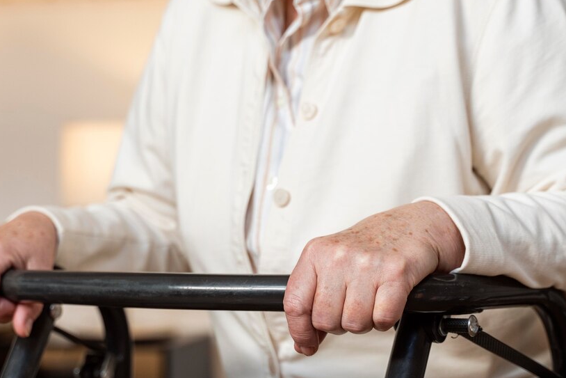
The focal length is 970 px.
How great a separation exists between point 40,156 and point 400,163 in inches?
154

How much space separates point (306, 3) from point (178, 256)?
0.35 meters

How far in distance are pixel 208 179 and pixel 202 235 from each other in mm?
63

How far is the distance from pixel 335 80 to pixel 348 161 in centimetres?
9

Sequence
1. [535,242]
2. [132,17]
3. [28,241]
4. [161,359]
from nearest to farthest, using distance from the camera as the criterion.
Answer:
[535,242]
[28,241]
[161,359]
[132,17]

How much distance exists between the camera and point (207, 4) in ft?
3.80

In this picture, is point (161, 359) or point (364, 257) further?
point (161, 359)

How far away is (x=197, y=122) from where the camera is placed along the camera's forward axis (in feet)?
3.61

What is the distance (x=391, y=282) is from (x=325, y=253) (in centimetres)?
5

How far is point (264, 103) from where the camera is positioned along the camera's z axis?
3.42 ft

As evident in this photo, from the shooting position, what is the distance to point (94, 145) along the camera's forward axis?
3.91 meters

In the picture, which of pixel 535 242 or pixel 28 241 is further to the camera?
pixel 28 241

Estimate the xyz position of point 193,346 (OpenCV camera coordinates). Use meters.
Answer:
(-0.39, 0.69, 4.21)

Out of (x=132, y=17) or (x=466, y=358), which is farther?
(x=132, y=17)

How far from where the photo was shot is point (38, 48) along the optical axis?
469 cm

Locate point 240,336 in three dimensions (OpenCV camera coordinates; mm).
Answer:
(-47, 162, 1062)

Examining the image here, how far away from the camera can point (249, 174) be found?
102cm

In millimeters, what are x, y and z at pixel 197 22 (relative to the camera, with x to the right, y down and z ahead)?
(-102, -199, 1157)

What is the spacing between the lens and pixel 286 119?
1.03 m

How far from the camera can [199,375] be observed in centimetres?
433

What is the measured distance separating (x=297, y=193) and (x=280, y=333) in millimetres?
149

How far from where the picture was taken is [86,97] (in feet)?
15.2

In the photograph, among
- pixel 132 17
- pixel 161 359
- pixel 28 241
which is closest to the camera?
pixel 28 241
